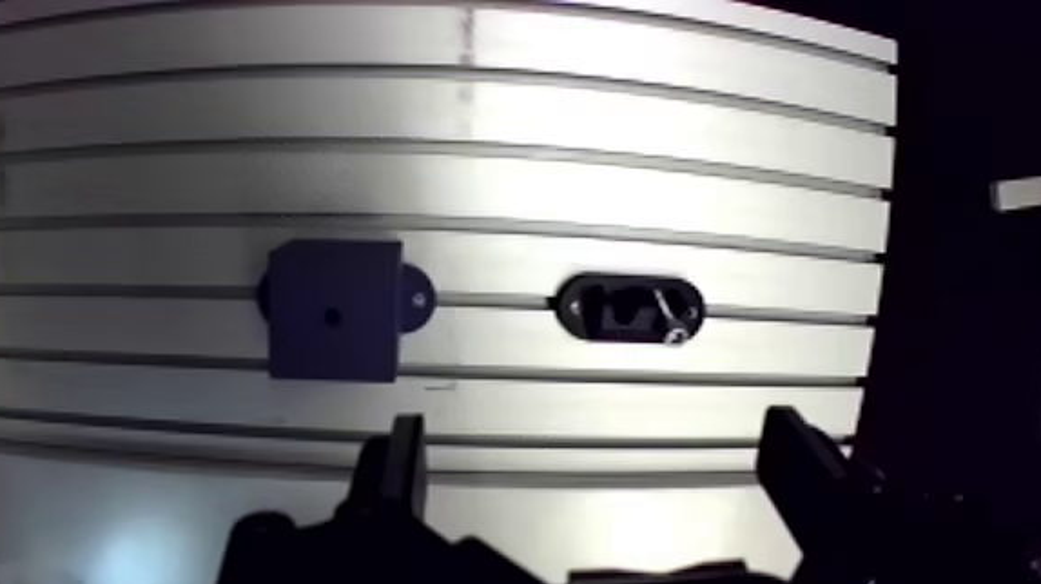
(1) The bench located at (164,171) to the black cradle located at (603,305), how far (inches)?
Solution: 12.1 inches
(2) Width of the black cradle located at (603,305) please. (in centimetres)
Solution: 4.5 centimetres
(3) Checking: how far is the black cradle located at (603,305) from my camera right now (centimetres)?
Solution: 44.7 centimetres
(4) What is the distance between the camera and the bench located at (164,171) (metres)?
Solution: 0.429 metres
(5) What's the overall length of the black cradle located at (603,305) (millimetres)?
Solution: 108 millimetres
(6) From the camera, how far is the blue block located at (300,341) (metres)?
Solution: 0.393 metres
